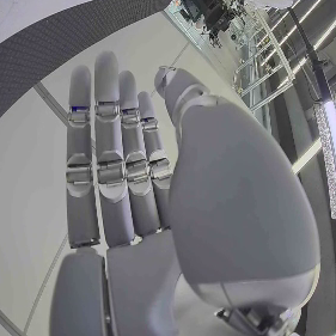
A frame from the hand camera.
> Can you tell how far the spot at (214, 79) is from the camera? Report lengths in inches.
Around 47.6 in.
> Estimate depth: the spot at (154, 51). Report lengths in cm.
That's 114.4 cm.
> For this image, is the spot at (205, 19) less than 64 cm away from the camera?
No
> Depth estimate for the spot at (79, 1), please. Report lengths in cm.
18.5 cm or so.
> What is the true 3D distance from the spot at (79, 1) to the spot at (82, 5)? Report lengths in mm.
About 22 mm apart.
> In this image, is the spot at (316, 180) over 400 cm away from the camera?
No
